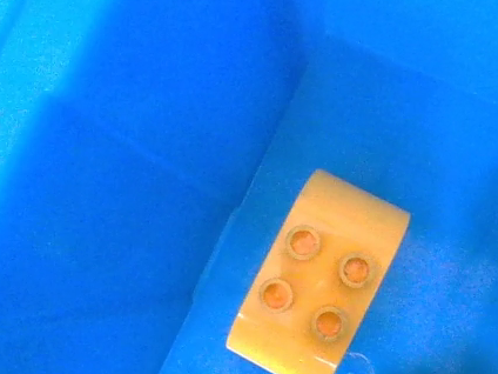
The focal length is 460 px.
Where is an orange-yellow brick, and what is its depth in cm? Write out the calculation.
Location: (316, 298)
Edges: (271, 372), (363, 192)
Size in the image = √((363 − 271)² + (372 − 192)²) = 202 px
Real size ≈ 5.9 cm
Distance from the camera = focal length × real size ÷ size in the image = 460 × 5.9 ÷ 202 = 13.4 cm
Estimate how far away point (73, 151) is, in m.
0.072
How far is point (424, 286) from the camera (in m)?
0.161
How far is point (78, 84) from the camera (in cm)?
6.6
